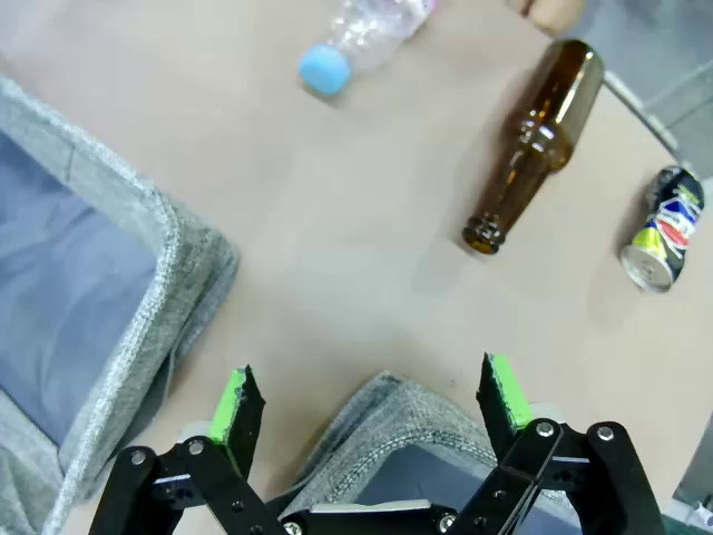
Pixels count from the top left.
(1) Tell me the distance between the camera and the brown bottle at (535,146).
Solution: 23.6 cm
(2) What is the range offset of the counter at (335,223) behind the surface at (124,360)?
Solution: 11.8 cm
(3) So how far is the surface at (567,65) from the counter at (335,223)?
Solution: 21.0 cm
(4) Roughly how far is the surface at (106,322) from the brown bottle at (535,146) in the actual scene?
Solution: 30.0 cm
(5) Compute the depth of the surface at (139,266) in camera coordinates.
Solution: 23.3 cm
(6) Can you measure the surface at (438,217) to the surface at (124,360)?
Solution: 20.5 cm
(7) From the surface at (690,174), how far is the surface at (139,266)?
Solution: 43.0 cm
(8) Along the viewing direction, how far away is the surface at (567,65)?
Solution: 24.5 cm
